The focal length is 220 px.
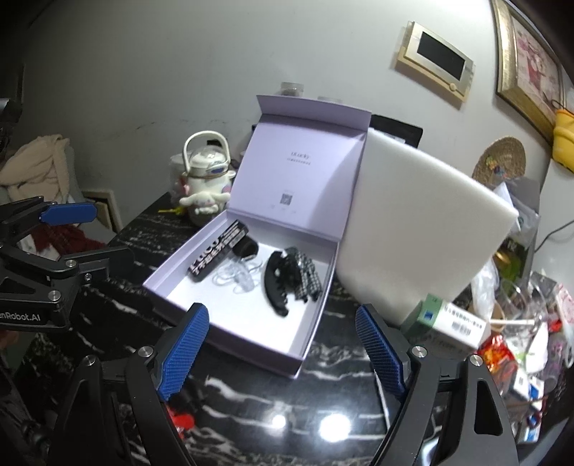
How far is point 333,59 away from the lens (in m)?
0.41

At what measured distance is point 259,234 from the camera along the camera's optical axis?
1.358ft

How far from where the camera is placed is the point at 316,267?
38.9 cm

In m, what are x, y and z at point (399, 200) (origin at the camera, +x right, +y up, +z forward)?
(0.147, 0.056, 0.248)

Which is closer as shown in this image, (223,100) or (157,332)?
(157,332)

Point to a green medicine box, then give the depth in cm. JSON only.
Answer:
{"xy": [445, 323], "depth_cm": 21.5}

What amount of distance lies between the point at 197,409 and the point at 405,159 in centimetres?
37.4

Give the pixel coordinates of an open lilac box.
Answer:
(305, 343)

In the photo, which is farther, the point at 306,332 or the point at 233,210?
the point at 233,210

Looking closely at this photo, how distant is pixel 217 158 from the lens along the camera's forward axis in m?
0.38

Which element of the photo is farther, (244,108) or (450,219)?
(244,108)

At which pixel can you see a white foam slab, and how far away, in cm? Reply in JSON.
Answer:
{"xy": [419, 229], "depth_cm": 23.2}

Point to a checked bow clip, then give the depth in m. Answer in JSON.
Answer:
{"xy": [305, 274], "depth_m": 0.342}

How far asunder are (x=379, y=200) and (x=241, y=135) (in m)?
0.46

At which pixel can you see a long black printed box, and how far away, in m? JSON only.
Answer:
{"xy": [218, 254], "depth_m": 0.336}

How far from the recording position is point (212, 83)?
1.595 ft

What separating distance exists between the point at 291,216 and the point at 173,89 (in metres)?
0.58

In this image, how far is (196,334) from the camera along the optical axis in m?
0.10

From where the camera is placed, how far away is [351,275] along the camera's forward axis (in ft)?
1.12

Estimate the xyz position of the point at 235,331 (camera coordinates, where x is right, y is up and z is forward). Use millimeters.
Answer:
(-63, -115, 276)

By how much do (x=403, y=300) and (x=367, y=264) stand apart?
0.259 feet

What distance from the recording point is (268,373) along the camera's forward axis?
235mm
